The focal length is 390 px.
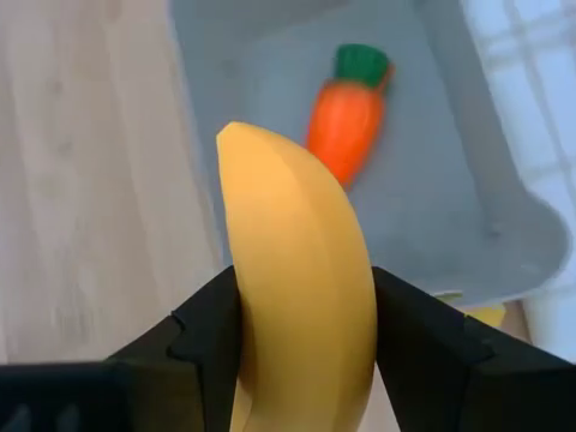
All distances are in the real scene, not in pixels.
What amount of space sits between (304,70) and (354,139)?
7.1 cm

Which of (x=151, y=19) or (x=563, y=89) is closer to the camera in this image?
(x=563, y=89)

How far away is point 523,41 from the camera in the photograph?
0.665ft

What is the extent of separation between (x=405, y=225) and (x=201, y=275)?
13.3 cm

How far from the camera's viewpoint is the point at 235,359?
0.285 ft

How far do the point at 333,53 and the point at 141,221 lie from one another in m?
0.170

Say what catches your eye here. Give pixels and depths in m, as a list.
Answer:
- yellow-orange banana (295, 265): 0.078 m
- carrot (347, 115): 0.203 m

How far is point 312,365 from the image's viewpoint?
3.01 inches

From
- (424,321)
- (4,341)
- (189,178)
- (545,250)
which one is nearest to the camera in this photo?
(424,321)

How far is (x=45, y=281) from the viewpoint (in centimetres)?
28.5

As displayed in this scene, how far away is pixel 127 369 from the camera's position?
1.40 inches

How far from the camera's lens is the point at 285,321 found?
78 millimetres

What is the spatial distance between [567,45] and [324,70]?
0.414ft

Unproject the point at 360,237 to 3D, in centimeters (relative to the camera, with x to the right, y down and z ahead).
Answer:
(1.6, 0.5, 8.5)

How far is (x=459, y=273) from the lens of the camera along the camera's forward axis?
8.48 inches

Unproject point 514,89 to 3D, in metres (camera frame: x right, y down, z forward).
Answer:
(0.115, -0.065, 0.202)

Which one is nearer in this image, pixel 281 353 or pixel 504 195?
pixel 281 353

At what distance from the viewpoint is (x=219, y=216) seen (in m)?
0.255
